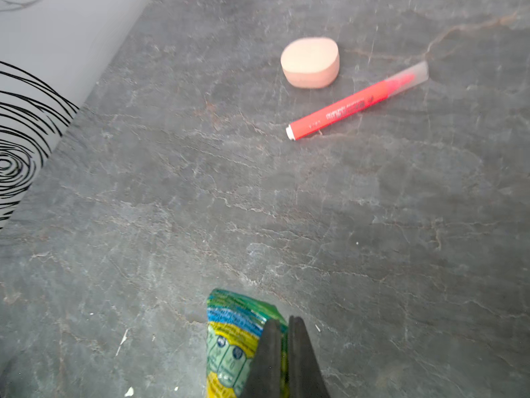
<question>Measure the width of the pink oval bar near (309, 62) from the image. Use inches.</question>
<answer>2.3 in</answer>
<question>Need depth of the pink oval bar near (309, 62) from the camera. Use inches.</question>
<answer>8.8 in</answer>
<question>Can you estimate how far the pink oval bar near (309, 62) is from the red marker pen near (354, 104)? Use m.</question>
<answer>0.060 m</answer>
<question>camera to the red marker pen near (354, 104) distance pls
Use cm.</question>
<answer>21.1 cm</answer>
